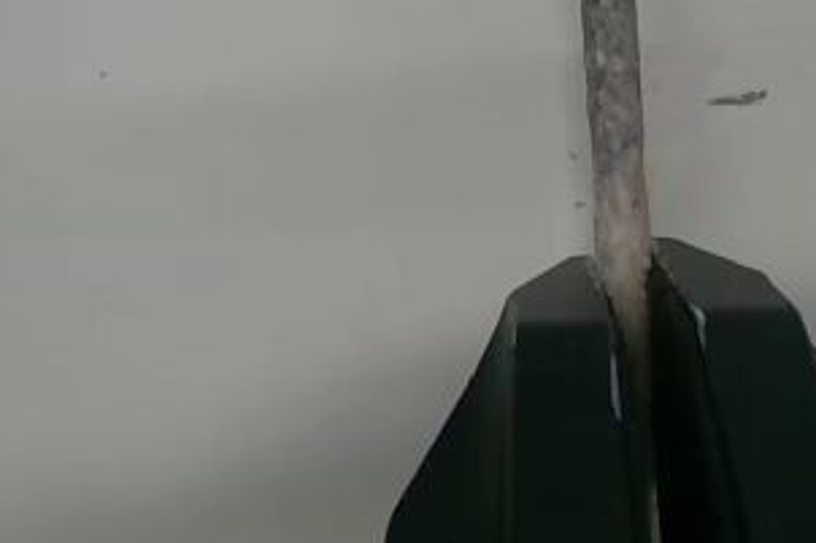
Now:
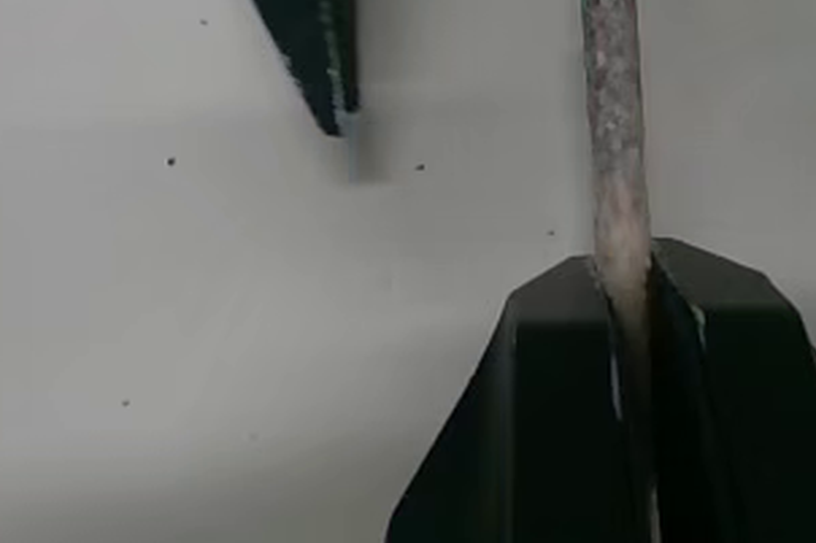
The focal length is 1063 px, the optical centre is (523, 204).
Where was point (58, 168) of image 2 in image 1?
out of view
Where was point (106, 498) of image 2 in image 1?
[95, 148]
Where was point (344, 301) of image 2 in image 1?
out of view
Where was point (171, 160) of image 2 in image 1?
out of view
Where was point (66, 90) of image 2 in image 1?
out of view
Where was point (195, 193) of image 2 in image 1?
out of view
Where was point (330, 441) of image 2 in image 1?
[294, 83]
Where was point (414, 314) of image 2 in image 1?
out of view
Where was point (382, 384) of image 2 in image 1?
[337, 32]
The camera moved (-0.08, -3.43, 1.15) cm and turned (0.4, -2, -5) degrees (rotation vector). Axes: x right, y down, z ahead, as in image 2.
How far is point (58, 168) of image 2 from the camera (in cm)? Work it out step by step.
Same point in image 1: out of view, so can't triangulate
Depth ≈ 10.3 cm
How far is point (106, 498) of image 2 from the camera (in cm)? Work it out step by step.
Same point in image 1: (95, 148)
Lens distortion: small
With the camera's turn undone = (95, 148) rotated by (-0.4, 2, 5) degrees = (144, 121)
Shift in y = 121 − 498 = -377 px
Pixels from centre = 121 − 204 = -83 px
Depth = (focal length × move down − pixels from centre × move ahead) / shift = (1063 × (-3.43) − (-83) × 1.15) / (-377) = (-3646.09 − (-95.45)) / (-377) = -3550.64 / (-377) = 9.4 cm
